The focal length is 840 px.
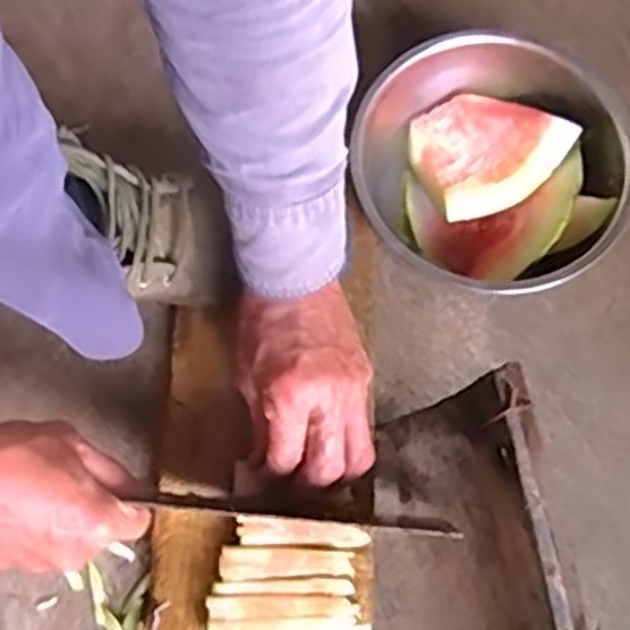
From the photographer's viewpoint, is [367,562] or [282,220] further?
[367,562]

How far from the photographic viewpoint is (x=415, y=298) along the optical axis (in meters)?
0.62

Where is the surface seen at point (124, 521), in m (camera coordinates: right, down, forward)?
(-0.106, 0.115, 0.460)

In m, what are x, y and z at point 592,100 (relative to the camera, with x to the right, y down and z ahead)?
(0.193, -0.150, 0.595)

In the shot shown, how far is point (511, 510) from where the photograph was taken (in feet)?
1.64

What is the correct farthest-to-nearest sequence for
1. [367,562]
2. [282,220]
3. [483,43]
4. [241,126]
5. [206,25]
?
[483,43] > [367,562] > [282,220] > [241,126] > [206,25]

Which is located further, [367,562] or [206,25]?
[367,562]

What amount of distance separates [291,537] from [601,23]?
47.4 centimetres

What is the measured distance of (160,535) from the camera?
0.55 m

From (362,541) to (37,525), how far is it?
0.20m

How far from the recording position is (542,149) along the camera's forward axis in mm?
587

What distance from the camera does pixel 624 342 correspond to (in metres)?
0.61

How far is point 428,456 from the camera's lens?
55.9cm

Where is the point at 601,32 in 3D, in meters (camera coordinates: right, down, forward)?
(0.228, -0.225, 0.681)

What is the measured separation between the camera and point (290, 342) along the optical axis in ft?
1.56

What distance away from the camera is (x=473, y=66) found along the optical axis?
611 millimetres

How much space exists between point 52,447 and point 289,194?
187 millimetres

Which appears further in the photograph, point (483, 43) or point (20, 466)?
point (483, 43)

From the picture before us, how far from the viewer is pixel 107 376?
604 millimetres

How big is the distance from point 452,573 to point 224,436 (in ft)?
0.57

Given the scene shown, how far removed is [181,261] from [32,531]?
0.615 ft

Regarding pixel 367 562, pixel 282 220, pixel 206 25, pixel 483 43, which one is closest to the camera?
pixel 206 25

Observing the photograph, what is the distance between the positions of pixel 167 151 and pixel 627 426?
392 mm
